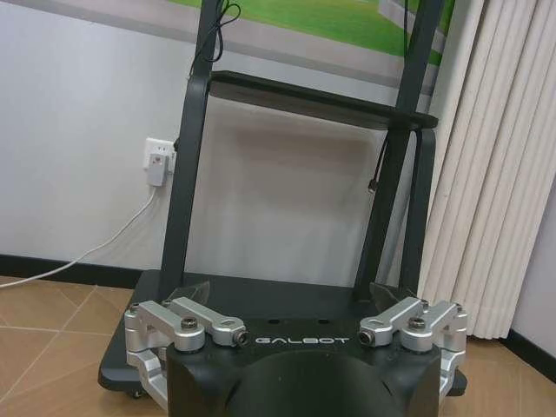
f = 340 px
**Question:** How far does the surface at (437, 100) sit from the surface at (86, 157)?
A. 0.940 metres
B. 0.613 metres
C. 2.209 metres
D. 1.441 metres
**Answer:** A

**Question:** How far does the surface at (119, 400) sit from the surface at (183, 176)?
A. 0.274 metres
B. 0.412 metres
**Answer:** B

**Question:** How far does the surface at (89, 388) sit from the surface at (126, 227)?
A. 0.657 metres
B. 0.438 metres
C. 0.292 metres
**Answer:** B

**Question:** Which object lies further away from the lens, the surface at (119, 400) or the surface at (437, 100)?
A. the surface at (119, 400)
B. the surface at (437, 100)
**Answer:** B

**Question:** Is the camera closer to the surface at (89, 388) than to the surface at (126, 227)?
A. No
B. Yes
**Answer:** B

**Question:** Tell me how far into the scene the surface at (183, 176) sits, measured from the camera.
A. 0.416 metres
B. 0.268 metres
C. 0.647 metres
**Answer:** C

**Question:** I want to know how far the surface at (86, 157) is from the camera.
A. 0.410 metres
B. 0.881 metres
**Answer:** B

